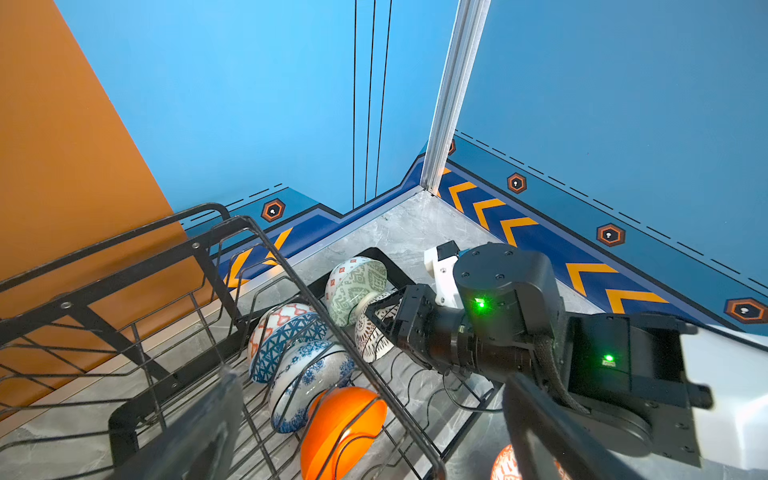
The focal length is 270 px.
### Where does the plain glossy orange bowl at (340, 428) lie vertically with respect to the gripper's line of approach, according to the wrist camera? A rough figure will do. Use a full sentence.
In the end effector frame, the vertical misalignment between the approach axis and the plain glossy orange bowl at (340, 428) is 20 centimetres down.

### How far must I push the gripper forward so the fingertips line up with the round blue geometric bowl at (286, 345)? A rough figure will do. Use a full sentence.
The approach depth from the fingertips to the round blue geometric bowl at (286, 345) is about 18 centimetres.

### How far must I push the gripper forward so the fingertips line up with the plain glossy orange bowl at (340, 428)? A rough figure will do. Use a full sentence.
Counting only the direction the gripper points, the plain glossy orange bowl at (340, 428) is ahead of the jaw tips by 10 centimetres.

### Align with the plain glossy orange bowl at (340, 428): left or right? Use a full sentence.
With respect to the fingers, the plain glossy orange bowl at (340, 428) is located on the left.

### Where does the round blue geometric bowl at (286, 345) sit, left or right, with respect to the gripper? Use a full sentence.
To reach the round blue geometric bowl at (286, 345), the hand has to go left.

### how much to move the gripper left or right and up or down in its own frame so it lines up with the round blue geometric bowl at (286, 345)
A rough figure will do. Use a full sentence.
Aligning the claw with the round blue geometric bowl at (286, 345) in the gripper's own frame takes 11 centimetres left and 17 centimetres down.

